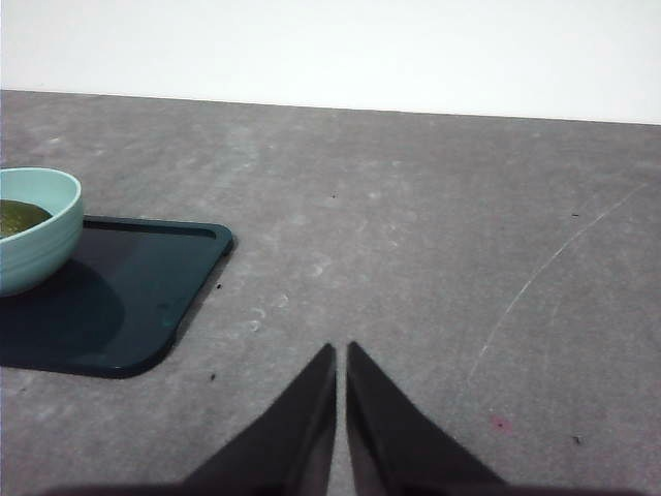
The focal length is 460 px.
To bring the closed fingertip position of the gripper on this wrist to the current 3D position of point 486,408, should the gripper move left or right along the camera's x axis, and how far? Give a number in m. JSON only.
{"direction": "right", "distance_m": 0.078}

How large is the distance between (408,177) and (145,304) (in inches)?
11.64

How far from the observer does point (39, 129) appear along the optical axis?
0.612 m

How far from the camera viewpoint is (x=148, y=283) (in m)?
0.333

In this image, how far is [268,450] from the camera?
0.244 feet

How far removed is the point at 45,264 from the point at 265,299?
0.144 meters

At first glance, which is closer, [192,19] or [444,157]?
[444,157]

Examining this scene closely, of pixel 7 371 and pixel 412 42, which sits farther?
pixel 412 42

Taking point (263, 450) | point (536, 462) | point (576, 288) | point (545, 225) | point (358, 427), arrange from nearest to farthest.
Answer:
point (263, 450)
point (358, 427)
point (536, 462)
point (576, 288)
point (545, 225)

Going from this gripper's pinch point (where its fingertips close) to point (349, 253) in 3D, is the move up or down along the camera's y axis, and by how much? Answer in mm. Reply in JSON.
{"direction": "up", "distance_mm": 24}

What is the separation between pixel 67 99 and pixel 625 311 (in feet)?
2.591

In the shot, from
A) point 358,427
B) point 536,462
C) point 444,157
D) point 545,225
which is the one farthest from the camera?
point 444,157

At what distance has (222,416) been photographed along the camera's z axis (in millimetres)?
245

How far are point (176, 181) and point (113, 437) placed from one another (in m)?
0.305

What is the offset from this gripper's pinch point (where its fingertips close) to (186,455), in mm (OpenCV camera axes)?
(-75, 71, 103)

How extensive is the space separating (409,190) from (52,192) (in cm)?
31.2

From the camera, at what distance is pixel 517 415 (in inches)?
9.68

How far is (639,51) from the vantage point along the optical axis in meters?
0.597

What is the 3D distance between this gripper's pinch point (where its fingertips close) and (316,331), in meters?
0.178

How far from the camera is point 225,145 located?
572mm

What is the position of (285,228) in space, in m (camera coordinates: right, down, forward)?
(-0.046, -0.015, 0.405)

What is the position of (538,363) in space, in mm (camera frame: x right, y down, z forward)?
(118, 69, 276)

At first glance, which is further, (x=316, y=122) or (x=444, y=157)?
(x=316, y=122)

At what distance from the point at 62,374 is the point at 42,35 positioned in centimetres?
65.9

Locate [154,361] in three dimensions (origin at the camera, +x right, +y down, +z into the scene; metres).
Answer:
(-0.108, 0.067, 0.274)

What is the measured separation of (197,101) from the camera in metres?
0.721

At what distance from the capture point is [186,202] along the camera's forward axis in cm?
44.5
